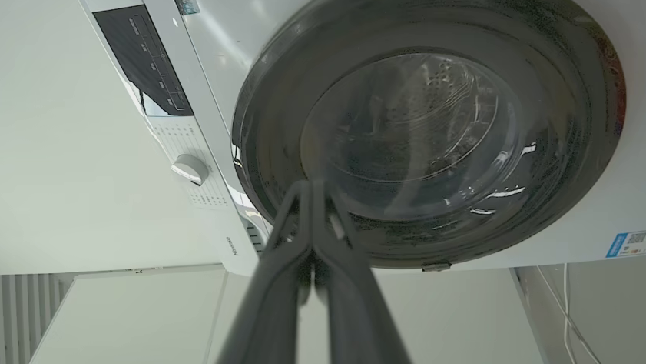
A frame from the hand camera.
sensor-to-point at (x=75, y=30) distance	1.015 meters.
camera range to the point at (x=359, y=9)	0.362 meters.
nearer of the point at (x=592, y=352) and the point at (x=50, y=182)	The point at (x=592, y=352).
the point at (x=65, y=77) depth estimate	1.118 meters.
